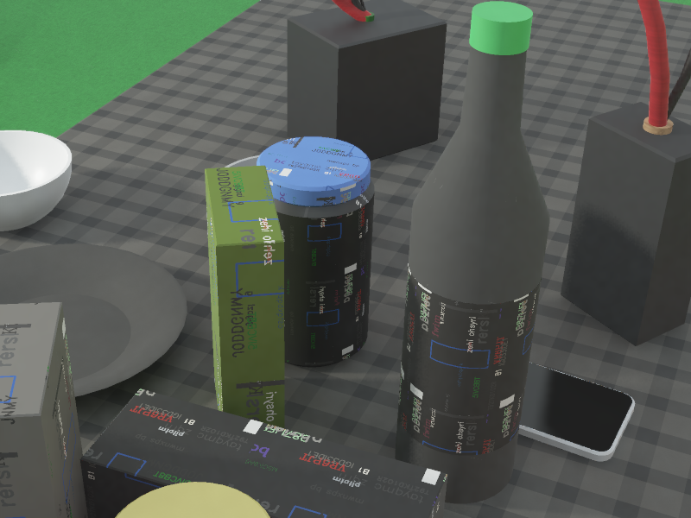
the box at [246, 293] depth from viewpoint	62.2 cm.
spatial distance the bottle at [474, 275] to the box at [246, 293]	13.1 cm.
camera-to-jar at [323, 245] distance	72.4 cm.
the spot at [167, 459] depth from viewpoint	60.8 cm.
the spot at [206, 159] distance to camera	105.0 cm.
the spot at [15, 116] → the jar at [323, 245] length	219.6 cm.
